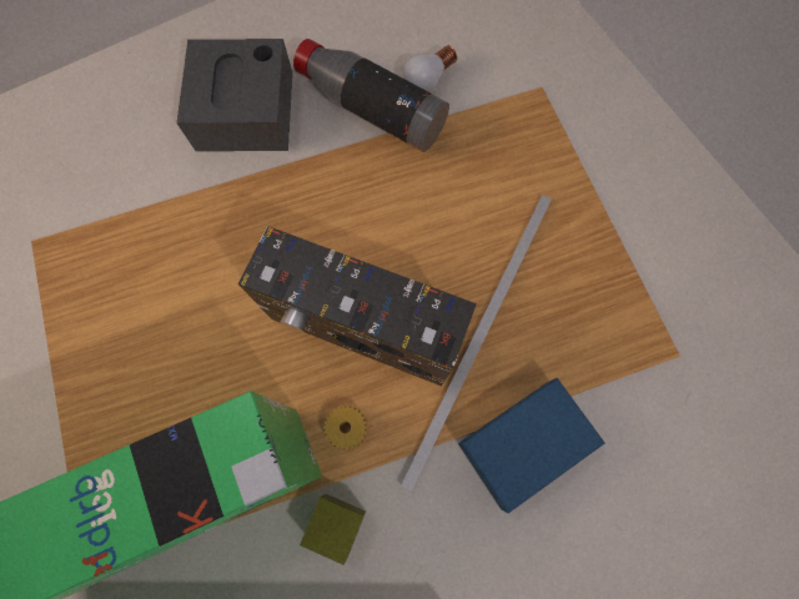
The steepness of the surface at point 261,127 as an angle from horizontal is 88°.
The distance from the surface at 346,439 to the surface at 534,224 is 231 mm.
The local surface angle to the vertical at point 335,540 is 90°.
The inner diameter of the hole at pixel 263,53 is 17 mm.
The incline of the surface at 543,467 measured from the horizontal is 0°.
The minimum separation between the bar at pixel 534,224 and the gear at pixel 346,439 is 39 mm.
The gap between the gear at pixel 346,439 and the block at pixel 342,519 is 33 mm.
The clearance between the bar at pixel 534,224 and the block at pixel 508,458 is 15 mm.
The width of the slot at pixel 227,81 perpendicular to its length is 24 mm.
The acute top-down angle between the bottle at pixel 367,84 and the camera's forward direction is 57°.
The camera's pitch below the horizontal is 73°.
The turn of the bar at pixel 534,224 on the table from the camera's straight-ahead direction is 27°.
